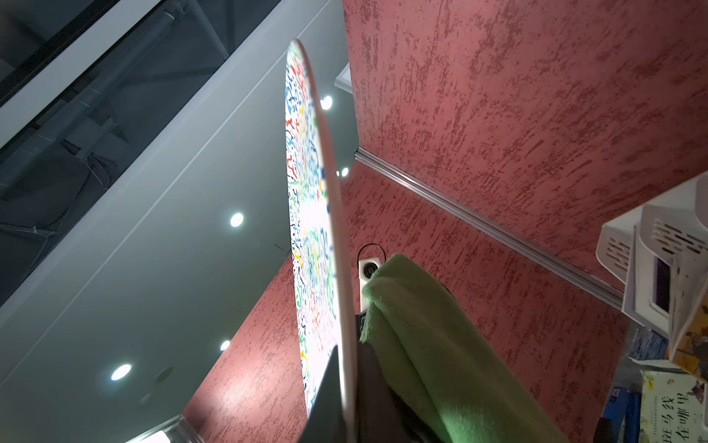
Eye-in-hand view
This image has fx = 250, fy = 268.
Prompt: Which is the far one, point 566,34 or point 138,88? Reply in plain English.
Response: Point 138,88 is the more distant one.

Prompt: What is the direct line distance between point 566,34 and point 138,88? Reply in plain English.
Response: It comes to 2.08 m.

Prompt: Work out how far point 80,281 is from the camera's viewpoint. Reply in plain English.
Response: Its depth is about 1.42 m.

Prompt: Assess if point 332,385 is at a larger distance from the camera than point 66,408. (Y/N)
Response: N

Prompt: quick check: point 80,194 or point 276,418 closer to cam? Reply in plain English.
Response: It's point 276,418.

